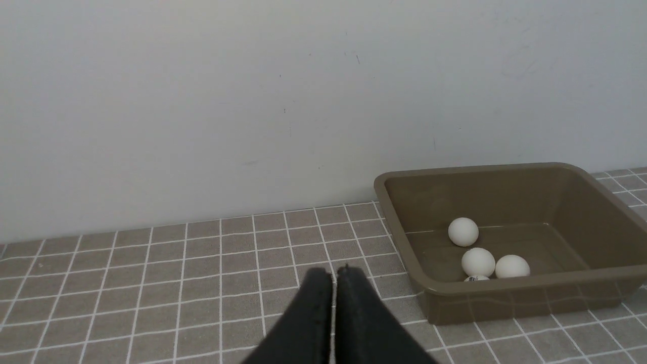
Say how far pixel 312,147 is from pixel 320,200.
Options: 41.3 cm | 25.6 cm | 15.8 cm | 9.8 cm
9.8 cm
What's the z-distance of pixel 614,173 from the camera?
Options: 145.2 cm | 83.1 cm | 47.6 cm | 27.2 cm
83.1 cm
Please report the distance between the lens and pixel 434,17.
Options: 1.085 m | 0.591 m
0.591 m
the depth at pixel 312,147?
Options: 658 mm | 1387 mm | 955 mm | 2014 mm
658 mm
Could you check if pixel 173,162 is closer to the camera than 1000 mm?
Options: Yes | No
Yes
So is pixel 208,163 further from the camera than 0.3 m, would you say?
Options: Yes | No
Yes
